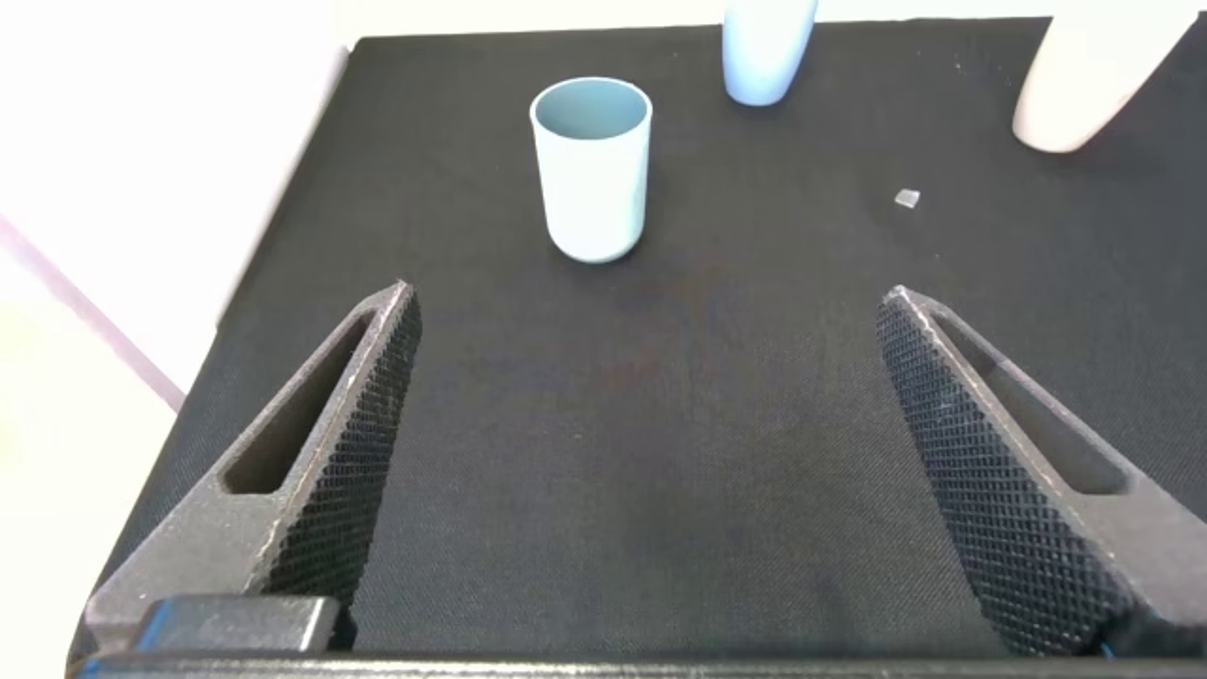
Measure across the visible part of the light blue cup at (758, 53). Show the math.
Real size ≈ 6.6 cm
Endpoints: (723, 53), (804, 53)
Apparent size = 804 - 723 = 81 px
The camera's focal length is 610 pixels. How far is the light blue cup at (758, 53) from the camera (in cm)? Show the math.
Depth = focal length · real size / apparent size = 610 · 6.6 / 81 = 49.7 cm
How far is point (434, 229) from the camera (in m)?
0.447
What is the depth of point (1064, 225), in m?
0.424
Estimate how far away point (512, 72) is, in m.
0.601
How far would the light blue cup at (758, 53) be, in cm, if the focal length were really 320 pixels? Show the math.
Depth = focal length · real size / apparent size = 320 · 6.6 / 81 = 26.1 cm
